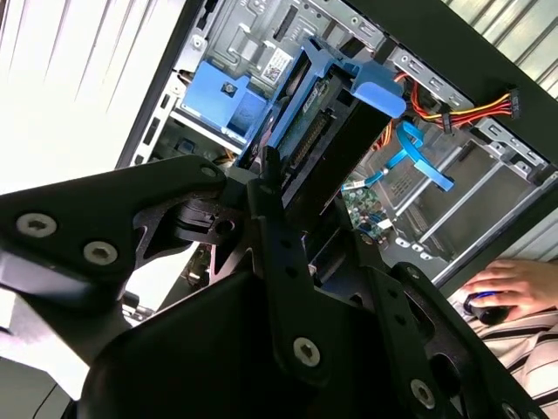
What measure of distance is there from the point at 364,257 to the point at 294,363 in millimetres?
59

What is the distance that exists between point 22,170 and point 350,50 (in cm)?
48.4

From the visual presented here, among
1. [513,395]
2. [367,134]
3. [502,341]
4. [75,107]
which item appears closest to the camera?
[513,395]

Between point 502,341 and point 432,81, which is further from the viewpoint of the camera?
point 502,341

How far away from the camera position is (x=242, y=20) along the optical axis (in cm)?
24.9

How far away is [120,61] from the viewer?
415mm

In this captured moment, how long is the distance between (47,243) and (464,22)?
0.919ft

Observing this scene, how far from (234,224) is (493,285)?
56.8 cm

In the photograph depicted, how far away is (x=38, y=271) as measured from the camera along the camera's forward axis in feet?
0.20

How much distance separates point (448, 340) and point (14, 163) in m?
0.58

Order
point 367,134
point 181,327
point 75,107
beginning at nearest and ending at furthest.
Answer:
point 181,327, point 367,134, point 75,107

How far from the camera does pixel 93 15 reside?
15.37 inches

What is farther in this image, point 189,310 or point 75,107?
point 75,107

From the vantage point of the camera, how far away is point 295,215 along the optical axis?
0.14m

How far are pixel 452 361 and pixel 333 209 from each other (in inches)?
2.60

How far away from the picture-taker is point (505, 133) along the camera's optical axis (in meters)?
0.28

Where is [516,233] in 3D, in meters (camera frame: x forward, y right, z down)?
(0.327, 0.229, 0.025)

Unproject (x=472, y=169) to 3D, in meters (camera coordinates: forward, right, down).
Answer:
(0.428, 0.242, -0.048)

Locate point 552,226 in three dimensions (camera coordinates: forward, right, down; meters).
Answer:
(0.526, 0.423, 0.029)

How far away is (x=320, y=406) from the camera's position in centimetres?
6.3

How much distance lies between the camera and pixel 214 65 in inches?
10.27

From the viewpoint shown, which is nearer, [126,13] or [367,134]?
[367,134]

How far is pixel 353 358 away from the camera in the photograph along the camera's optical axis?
0.250ft
